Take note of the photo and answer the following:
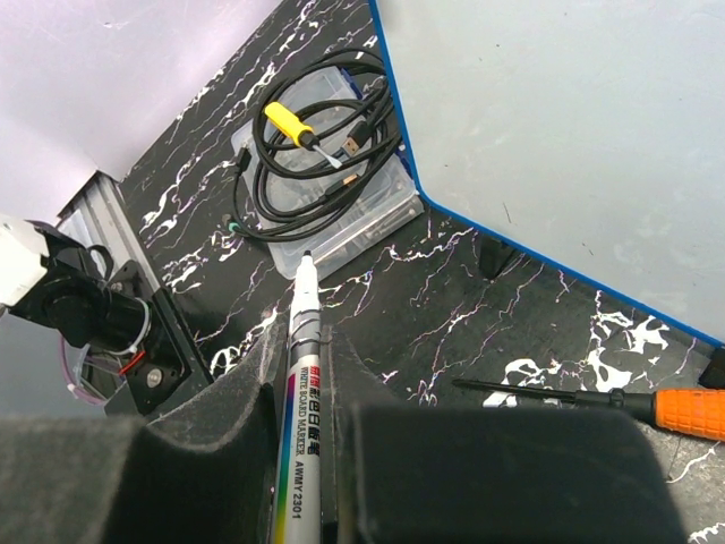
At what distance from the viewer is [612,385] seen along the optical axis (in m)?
0.31

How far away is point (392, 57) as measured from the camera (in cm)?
30.7

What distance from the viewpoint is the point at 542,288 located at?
1.164 feet

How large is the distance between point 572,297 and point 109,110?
636 millimetres

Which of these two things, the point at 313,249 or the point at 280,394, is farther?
the point at 313,249

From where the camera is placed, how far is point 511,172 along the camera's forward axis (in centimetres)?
30.3

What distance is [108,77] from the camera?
63.5cm

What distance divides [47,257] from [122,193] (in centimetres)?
28.5

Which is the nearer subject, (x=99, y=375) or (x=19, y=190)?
(x=99, y=375)

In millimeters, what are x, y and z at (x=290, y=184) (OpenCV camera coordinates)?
(-66, -80, 445)

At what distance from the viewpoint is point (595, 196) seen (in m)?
0.27

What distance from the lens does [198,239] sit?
21.53 inches

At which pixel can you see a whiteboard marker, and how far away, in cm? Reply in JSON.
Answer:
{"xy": [303, 295], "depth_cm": 16.2}

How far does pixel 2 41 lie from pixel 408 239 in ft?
1.76

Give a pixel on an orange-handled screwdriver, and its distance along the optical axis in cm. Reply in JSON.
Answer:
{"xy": [722, 413], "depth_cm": 26.3}

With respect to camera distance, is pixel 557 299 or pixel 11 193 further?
pixel 11 193

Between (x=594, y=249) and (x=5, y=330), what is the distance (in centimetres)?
75.7

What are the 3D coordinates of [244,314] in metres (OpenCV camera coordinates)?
(-0.116, 0.041, 0.472)

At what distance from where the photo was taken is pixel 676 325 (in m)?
0.29
